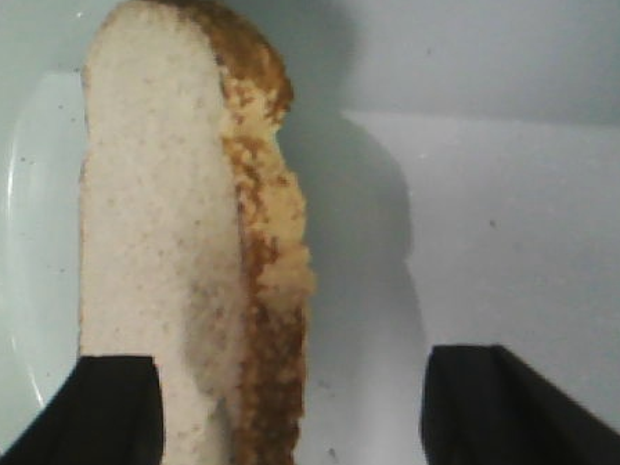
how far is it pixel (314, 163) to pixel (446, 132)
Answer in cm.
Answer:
3.6 centimeters
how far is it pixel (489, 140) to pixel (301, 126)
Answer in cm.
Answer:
5.0 centimeters
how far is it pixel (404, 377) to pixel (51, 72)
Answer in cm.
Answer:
17.4 centimeters
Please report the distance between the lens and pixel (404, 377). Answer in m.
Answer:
0.150 meters
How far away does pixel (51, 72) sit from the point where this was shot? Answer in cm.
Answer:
24.5 centimeters
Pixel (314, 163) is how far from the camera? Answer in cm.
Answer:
16.4 centimeters
